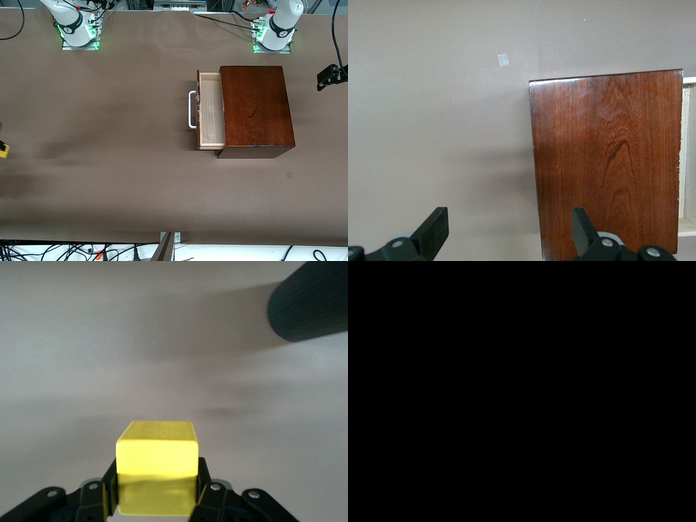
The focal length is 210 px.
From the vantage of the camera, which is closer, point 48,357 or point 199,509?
point 199,509

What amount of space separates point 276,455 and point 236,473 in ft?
0.239

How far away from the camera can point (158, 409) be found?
345mm

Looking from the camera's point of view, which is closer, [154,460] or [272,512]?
[272,512]

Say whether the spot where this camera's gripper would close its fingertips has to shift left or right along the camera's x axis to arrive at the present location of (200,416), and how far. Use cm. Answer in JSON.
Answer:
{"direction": "right", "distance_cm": 5.2}

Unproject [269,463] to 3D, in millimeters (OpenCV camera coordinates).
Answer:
(160, 122, 354)

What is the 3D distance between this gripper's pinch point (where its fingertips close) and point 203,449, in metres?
0.200

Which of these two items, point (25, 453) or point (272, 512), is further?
point (25, 453)

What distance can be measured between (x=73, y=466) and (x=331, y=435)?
0.438 metres

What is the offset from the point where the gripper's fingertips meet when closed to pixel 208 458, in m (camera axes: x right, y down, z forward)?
(0.066, 0.052, 0.190)

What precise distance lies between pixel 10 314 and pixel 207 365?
321 mm

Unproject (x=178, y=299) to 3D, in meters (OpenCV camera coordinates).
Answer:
(0.005, -0.144, 0.324)

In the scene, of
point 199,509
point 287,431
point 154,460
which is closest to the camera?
point 199,509

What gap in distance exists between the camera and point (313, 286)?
0.701 ft

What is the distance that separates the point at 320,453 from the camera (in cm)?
35.1

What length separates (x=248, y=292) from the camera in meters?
0.322

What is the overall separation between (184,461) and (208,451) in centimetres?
23.8

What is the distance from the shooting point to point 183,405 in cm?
34.3

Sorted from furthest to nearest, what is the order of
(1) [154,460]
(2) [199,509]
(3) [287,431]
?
(3) [287,431], (1) [154,460], (2) [199,509]

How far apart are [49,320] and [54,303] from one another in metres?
0.027

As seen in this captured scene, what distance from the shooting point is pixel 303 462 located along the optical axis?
1.159 ft

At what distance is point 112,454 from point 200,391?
18.2cm

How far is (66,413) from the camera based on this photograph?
0.347 m

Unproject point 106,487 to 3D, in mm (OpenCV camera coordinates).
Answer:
(-39, 54, 119)

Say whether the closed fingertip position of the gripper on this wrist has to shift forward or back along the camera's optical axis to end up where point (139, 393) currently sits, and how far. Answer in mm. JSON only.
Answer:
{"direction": "forward", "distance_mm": 178}

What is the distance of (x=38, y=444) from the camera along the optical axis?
13.95 inches

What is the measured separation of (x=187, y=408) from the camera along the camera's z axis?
344mm
